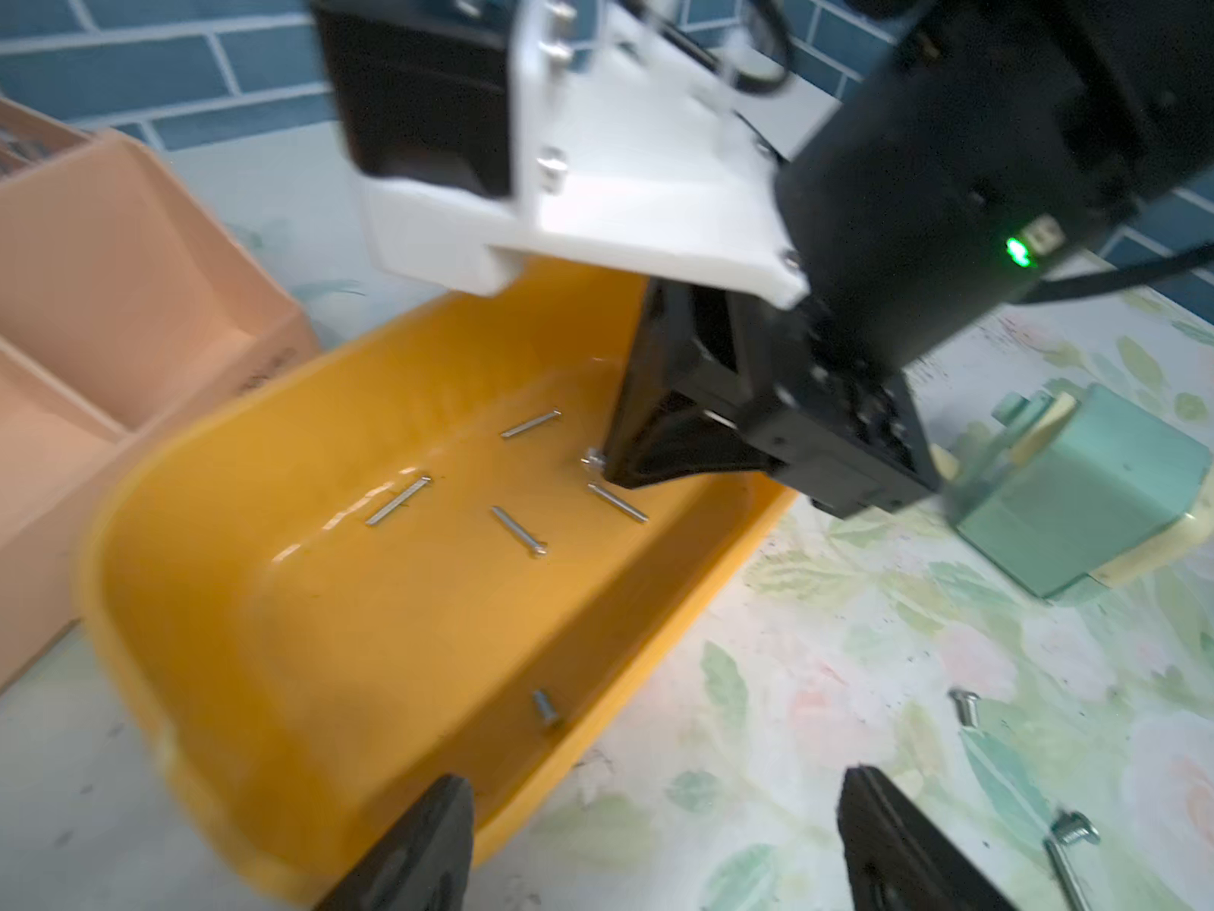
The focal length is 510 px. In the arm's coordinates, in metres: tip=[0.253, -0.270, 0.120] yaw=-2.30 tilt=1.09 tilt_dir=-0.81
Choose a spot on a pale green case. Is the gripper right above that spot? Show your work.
Pale green case: pixel (1081, 488)
Spot straight below the gripper: (610, 818)
Error right in the image ≈ 0.190 m
Error up in the image ≈ 0.110 m
Image right, in the arm's axes = (cos(yaw), sin(yaw)) = (cos(-2.30), sin(-2.30)) = (-0.666, -0.746)
Image up, in the arm's axes = (-sin(yaw), cos(yaw)) = (0.746, -0.666)
Move = error right × image right + error up × image up = 0.190 × (-0.666, -0.746) + 0.110 × (0.746, -0.666) = (-0.044, -0.215) m
Target = tip + move = (0.253, -0.270) + (-0.044, -0.215) = (0.209, -0.485) m
Length of the move = √((-0.044)² + (-0.215)²) = 0.219 m
Lined up (within 0.02 m)? 0.219 ≥ 0.02, so no
